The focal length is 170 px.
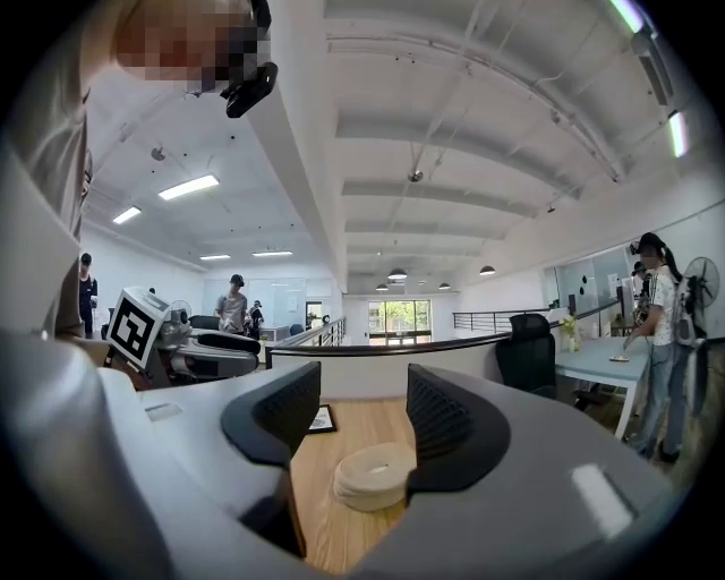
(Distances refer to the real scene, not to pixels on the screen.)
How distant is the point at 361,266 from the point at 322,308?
211.4cm

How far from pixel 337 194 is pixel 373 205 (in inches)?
42.55

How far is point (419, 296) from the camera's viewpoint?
6.191 meters

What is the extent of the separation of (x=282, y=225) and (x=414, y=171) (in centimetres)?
384.4

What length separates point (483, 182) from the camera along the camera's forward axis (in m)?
2.821

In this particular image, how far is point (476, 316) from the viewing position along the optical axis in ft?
17.893

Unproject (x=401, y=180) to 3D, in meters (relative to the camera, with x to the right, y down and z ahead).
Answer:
(0.803, -2.043, 3.037)

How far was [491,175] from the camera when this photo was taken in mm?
2551

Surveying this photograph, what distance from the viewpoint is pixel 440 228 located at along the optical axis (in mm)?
4642

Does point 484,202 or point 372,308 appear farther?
point 372,308

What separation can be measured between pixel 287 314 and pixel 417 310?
456.0 cm

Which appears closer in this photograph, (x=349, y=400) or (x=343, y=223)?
(x=349, y=400)

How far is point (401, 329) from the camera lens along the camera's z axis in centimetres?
597.3

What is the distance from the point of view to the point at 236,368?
15.9 cm

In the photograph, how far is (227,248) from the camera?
505.8 centimetres

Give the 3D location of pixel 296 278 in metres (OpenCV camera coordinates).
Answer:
(-2.129, -0.191, 5.419)

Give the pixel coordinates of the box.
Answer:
(373,475)

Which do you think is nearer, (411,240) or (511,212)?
(511,212)
